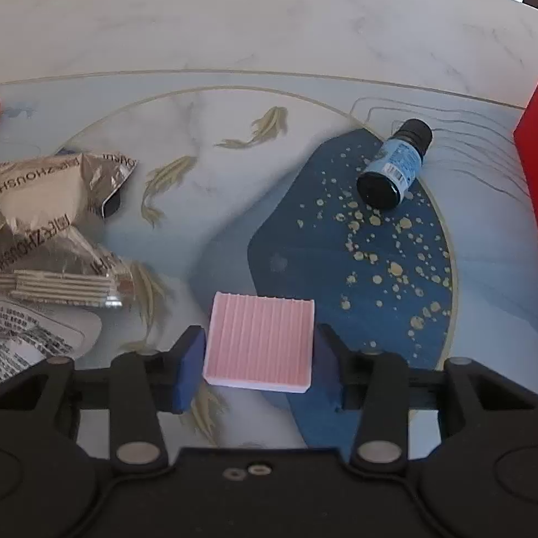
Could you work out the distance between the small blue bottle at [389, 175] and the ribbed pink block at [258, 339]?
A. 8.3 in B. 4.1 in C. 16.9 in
B.
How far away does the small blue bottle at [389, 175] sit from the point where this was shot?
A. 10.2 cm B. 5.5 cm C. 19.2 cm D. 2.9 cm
C.
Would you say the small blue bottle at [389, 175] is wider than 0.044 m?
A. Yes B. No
B.
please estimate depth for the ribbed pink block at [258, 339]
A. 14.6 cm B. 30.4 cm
A.
